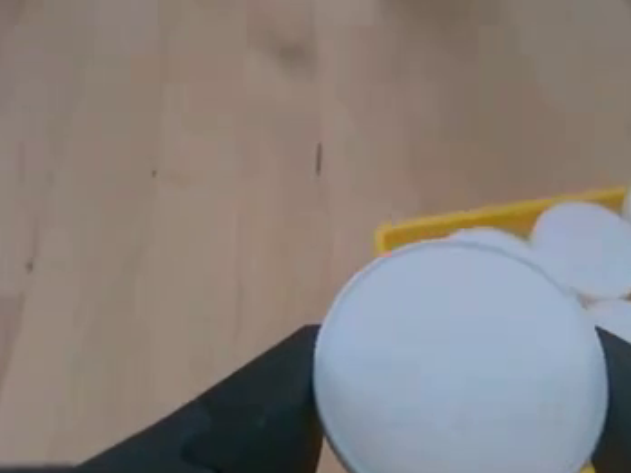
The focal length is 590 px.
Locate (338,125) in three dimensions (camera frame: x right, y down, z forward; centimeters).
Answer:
(1.4, -6.3, 33.5)

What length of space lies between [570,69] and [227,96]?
0.220 m

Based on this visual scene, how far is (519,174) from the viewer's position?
0.316 metres

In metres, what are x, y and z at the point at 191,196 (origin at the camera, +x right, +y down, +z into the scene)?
(-0.061, -0.020, 0.305)

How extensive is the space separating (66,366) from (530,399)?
224mm

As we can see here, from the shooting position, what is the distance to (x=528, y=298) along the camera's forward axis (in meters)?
0.084

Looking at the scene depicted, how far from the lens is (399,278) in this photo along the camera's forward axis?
0.291ft

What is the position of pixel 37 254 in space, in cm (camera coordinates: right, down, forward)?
(-12.7, 0.9, 28.5)

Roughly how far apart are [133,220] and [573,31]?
0.316 m

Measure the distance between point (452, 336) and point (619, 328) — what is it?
134 mm

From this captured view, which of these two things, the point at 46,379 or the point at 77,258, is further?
the point at 77,258

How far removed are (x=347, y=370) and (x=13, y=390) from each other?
0.697 feet

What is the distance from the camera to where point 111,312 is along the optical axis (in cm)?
26.7

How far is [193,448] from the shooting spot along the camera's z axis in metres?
0.063

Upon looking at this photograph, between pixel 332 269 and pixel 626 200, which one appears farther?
pixel 332 269

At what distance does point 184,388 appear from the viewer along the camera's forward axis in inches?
9.80

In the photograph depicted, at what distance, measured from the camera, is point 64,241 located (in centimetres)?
28.9

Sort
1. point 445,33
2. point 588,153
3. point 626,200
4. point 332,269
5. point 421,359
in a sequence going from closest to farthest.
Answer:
point 421,359
point 626,200
point 332,269
point 588,153
point 445,33

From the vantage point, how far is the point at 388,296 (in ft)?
0.286

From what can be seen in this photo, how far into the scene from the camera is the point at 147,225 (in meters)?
0.294

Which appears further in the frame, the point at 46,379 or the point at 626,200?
the point at 46,379

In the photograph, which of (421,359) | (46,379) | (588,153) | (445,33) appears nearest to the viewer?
(421,359)

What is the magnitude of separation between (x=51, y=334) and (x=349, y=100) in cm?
20.0
